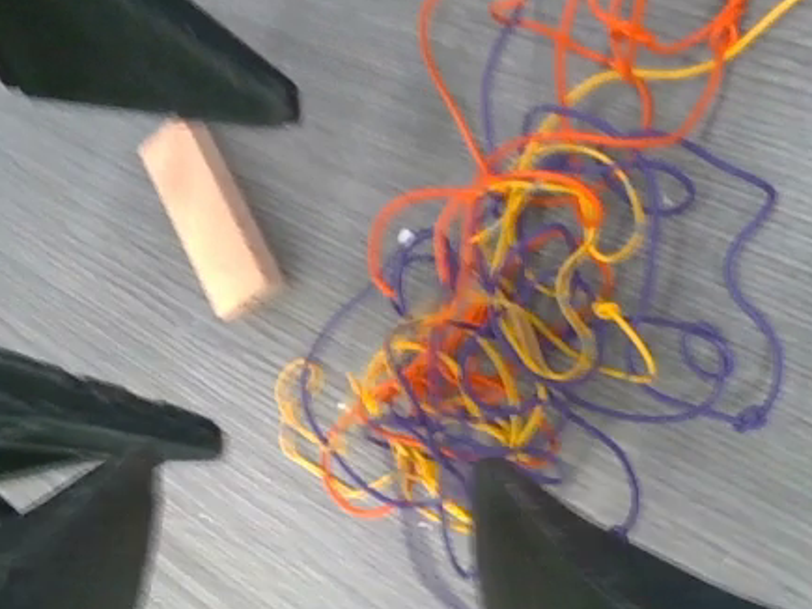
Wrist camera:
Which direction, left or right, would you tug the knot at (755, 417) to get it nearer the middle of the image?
Left.
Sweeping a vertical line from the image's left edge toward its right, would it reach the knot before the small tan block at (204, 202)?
No.
